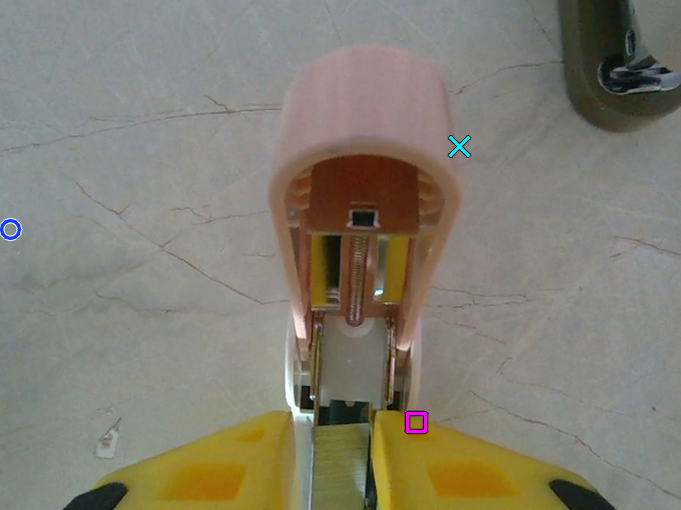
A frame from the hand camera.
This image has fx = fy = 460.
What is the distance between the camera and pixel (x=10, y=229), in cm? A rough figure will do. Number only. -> 12
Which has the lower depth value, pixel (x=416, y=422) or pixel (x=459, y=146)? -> pixel (x=416, y=422)
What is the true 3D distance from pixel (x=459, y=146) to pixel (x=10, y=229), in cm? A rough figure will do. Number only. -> 12
